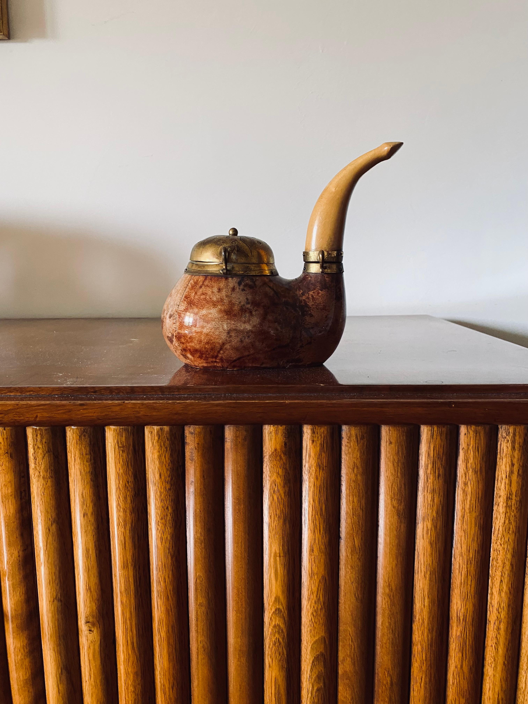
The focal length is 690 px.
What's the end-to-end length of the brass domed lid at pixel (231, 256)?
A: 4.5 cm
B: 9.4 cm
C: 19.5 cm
B
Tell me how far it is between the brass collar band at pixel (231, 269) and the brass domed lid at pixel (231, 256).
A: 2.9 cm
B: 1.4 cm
B
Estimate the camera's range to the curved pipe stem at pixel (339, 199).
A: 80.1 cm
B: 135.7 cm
A
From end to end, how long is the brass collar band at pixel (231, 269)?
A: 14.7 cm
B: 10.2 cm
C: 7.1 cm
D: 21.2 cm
B
